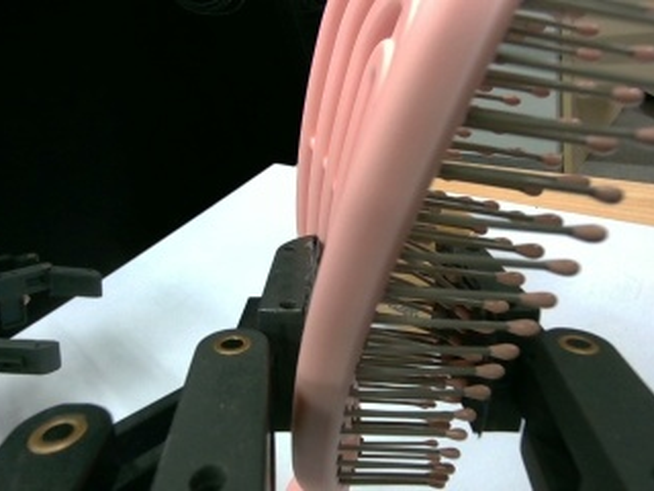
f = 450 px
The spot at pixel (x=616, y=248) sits 34.0 cm from the camera.
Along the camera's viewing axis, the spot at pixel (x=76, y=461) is 5.2 cm out.
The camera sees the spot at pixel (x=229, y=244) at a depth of 52.9 cm.
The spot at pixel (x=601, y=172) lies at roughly 143.8 cm from the camera.
